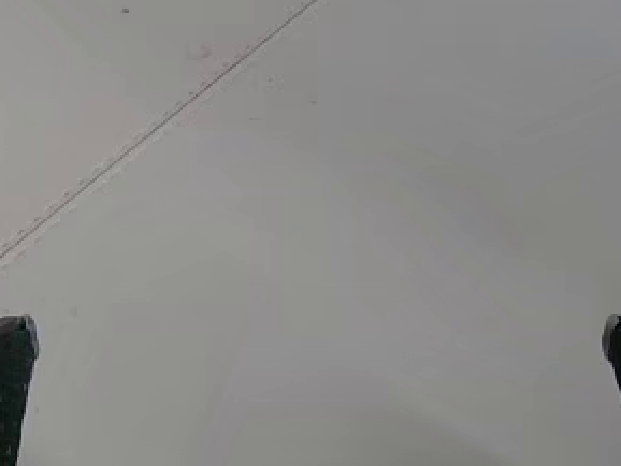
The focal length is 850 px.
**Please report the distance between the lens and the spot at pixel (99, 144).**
Its depth is about 19.7 centimetres.

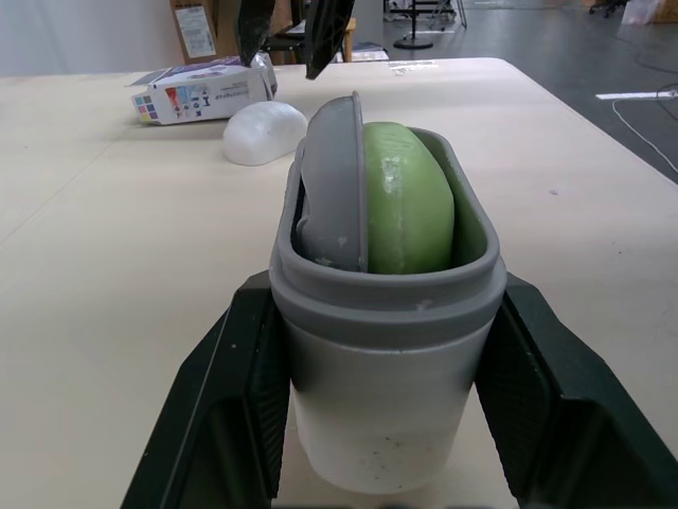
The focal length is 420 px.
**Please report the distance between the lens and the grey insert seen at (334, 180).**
Its depth is about 7.1 centimetres.

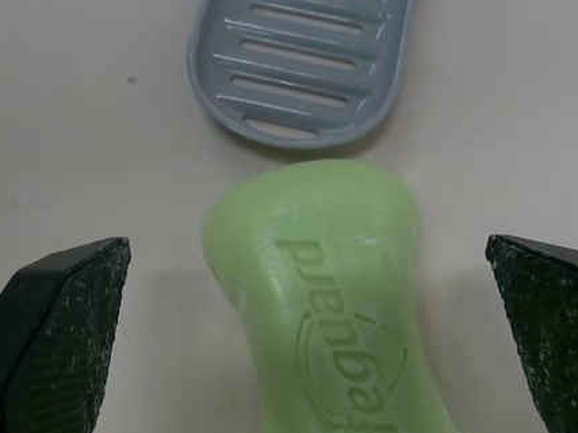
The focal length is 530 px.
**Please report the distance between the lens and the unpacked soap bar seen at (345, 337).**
Its depth is about 10.0 centimetres.

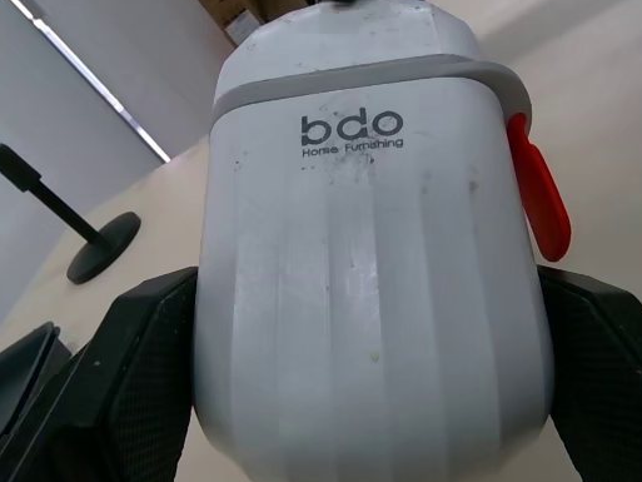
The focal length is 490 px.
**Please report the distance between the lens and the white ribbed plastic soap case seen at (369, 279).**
Its depth is about 7.4 centimetres.

